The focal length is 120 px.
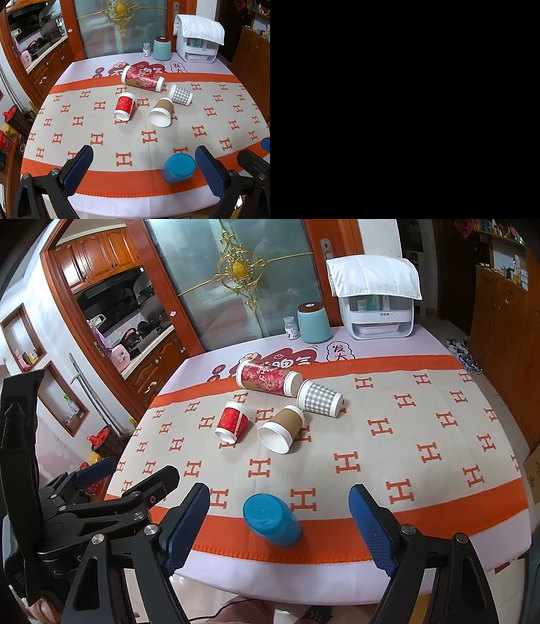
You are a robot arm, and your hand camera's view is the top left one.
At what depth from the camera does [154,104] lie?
0.476m

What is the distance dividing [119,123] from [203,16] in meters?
0.880

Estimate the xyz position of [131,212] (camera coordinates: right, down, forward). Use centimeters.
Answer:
(-1.4, 27.4, 23.8)

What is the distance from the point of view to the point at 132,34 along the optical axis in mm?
749

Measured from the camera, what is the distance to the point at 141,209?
9.53 inches

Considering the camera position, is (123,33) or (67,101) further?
(123,33)

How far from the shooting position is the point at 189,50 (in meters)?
0.612

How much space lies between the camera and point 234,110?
1.367ft

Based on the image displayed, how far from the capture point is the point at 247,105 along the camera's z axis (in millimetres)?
426

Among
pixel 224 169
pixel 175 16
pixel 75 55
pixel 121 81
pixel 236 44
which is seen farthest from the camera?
pixel 236 44

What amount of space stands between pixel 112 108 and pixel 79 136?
0.168 meters

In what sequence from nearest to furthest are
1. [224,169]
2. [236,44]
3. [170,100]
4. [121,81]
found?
1. [224,169]
2. [170,100]
3. [121,81]
4. [236,44]

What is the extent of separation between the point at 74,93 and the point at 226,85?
0.822 m

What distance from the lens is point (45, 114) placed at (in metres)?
0.488

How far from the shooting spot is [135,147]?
14.49 inches

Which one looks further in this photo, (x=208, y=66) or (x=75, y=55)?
(x=75, y=55)

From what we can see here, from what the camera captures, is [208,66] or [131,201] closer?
[131,201]

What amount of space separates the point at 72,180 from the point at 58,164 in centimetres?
37.2

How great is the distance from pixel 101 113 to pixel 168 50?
21.14 inches

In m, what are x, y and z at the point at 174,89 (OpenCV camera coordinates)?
(0.142, -0.074, 0.427)

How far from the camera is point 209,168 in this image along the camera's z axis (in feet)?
0.254

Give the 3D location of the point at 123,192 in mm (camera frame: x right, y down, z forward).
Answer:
(-35, 229, 277)

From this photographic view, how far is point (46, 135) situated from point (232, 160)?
0.728 meters
